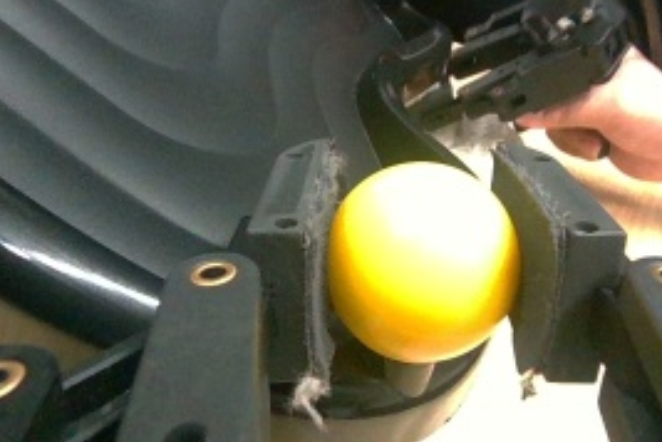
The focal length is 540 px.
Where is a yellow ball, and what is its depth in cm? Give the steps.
Position in the image: (422, 234)
Opposite edges: (423, 162), (423, 361)
Span in the image = 361 - 162 = 199 px
Actual span ~ 3.4 cm
Distance from the camera = focal length * actual span / span in the image = 540 * 3.4 / 199 = 9.2 cm
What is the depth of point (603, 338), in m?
0.076
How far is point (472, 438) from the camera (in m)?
0.212
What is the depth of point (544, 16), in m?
0.285
